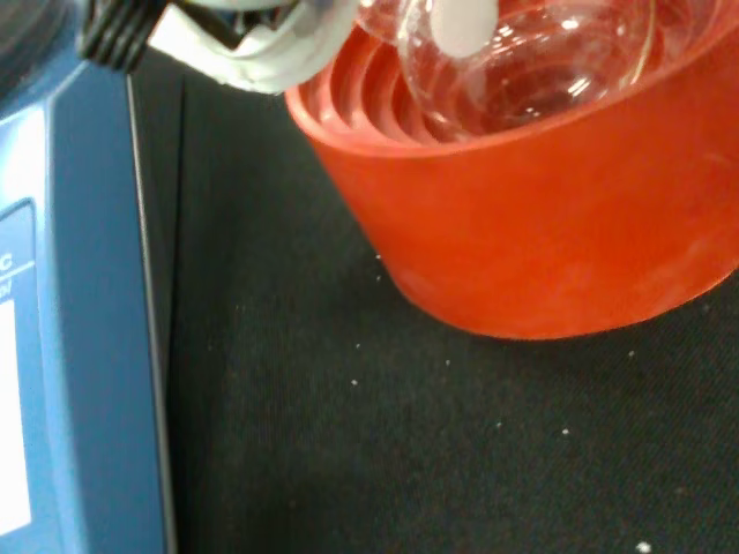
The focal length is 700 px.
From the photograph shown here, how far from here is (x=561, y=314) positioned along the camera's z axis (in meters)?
0.132

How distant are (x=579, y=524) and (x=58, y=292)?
95 millimetres

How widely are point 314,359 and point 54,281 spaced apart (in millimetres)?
57

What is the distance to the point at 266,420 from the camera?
0.151 m

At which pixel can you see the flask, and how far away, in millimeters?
[525, 52], 138 millimeters

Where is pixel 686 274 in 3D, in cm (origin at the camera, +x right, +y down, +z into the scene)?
(5.6, -0.1, 12.7)

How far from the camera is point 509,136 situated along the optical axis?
0.346ft

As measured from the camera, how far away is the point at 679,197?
0.380 ft

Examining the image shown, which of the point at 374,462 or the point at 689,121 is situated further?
the point at 374,462

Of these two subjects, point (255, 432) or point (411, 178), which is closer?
point (411, 178)

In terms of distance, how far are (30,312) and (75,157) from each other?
0.041 m

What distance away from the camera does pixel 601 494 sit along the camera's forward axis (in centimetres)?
11.4

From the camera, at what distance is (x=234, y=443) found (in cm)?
15.1

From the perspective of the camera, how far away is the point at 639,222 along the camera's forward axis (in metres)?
0.117

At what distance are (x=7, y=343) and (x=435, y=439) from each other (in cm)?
7.7

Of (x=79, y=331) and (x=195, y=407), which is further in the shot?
(x=195, y=407)

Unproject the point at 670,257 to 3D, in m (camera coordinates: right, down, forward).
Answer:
(0.052, -0.003, 0.123)

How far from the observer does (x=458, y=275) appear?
0.133 m
